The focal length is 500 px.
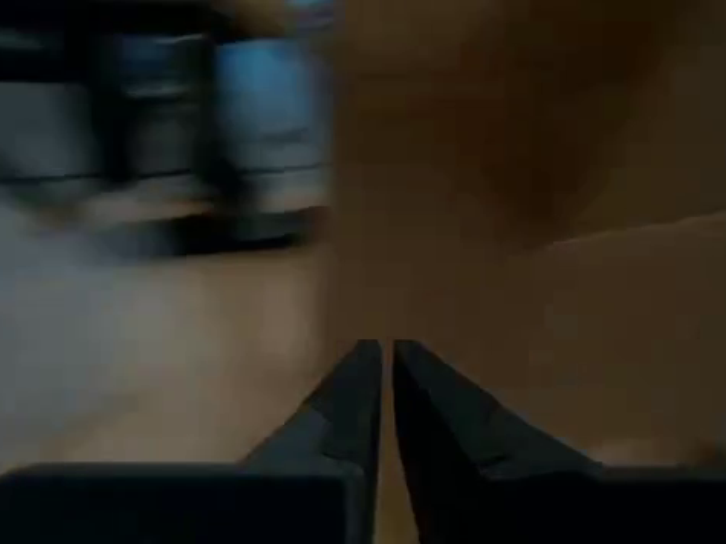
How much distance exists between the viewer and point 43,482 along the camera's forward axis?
0.104 ft

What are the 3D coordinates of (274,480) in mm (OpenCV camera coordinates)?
(-6, 14, 33)

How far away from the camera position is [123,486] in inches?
1.27

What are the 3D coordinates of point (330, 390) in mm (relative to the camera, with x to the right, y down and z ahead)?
(-5, 18, 76)

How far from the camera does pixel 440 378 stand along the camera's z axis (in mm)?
82

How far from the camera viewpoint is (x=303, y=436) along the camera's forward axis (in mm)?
61

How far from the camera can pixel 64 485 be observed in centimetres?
3.2

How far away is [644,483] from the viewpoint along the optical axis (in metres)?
0.035

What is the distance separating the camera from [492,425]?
0.219ft

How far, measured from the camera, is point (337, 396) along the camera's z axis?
7.3cm

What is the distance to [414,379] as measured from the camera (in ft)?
0.272
